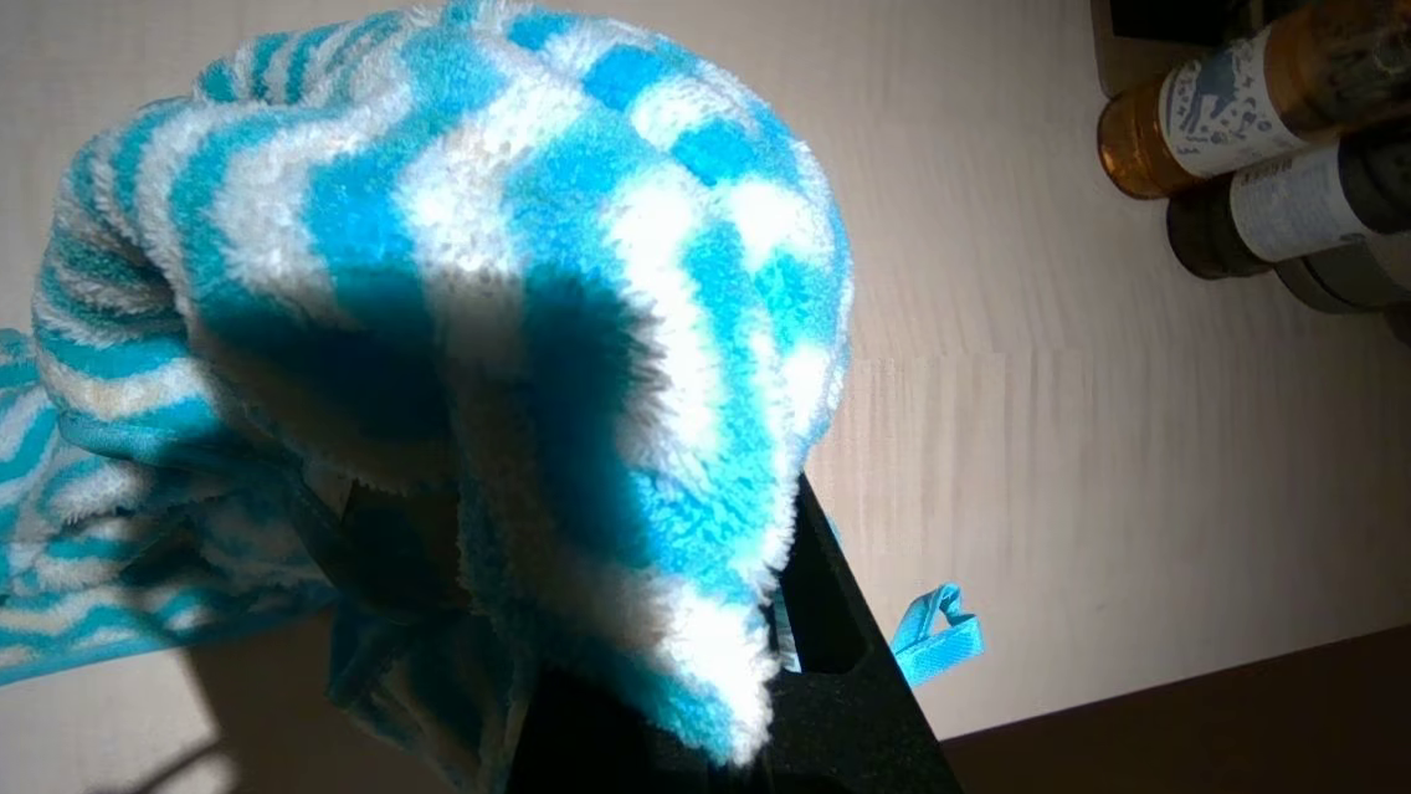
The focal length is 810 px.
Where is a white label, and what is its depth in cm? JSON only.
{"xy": [1226, 132], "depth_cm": 42.7}
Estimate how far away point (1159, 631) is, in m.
0.501
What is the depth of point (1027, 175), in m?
0.474
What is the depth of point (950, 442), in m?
0.447
